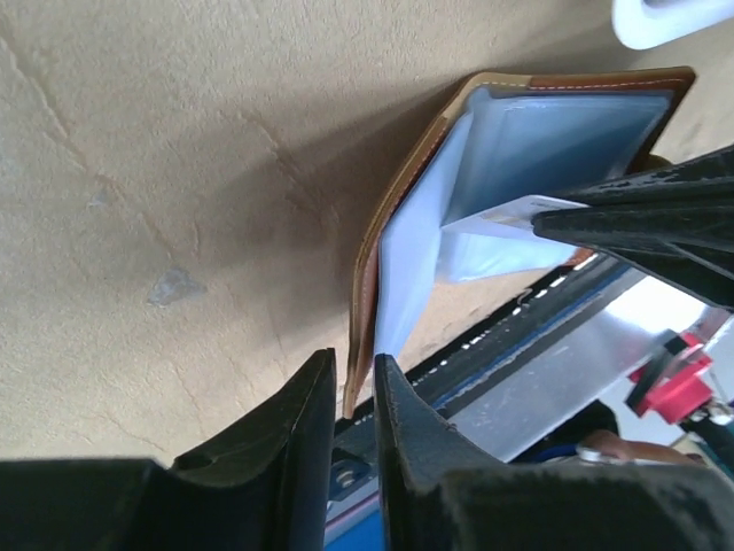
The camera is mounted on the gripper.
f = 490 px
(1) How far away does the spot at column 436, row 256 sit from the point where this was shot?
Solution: Roughly 7.7 inches from the viewpoint.
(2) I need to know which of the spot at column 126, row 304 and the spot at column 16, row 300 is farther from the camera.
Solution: The spot at column 126, row 304, by depth.
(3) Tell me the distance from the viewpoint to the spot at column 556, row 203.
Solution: I'd say 6.2 inches.
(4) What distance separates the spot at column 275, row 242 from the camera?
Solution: Around 6.5 inches.
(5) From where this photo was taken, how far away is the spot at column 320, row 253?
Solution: Estimated at 7.1 inches.
